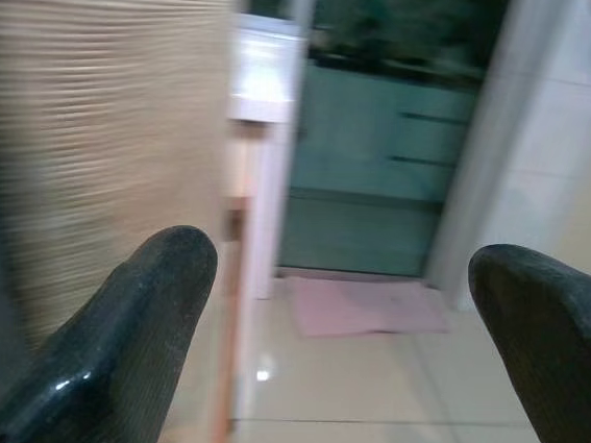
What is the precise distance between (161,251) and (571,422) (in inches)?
2.97

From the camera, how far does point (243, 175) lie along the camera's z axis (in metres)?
0.677

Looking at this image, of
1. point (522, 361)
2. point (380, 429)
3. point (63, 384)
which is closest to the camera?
point (63, 384)

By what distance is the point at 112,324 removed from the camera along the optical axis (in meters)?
0.063

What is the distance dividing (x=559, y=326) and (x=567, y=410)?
0.041 ft

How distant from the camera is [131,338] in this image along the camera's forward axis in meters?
0.063

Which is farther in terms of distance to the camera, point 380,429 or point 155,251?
point 380,429

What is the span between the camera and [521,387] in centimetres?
7.9

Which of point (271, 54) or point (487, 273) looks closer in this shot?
point (487, 273)

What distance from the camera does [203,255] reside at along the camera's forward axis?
0.095m

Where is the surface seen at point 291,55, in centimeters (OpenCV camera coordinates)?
(-1.0, -39.4, 101.5)

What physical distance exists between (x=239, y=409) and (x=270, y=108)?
0.645 metres

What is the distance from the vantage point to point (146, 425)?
0.071m

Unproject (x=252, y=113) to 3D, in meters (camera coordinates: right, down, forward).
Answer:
(-0.063, -0.158, 0.627)

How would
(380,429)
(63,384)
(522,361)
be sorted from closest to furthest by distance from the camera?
(63,384)
(522,361)
(380,429)

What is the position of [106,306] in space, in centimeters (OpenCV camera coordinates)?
(-2.9, 1.3, 6.6)

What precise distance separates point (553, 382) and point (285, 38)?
1.045m

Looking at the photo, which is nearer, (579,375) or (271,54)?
(579,375)

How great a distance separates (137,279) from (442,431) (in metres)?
1.105

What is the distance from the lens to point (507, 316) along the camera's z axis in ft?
0.276

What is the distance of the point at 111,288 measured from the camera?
7.0cm

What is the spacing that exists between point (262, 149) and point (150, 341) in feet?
1.998

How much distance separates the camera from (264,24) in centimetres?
99.8
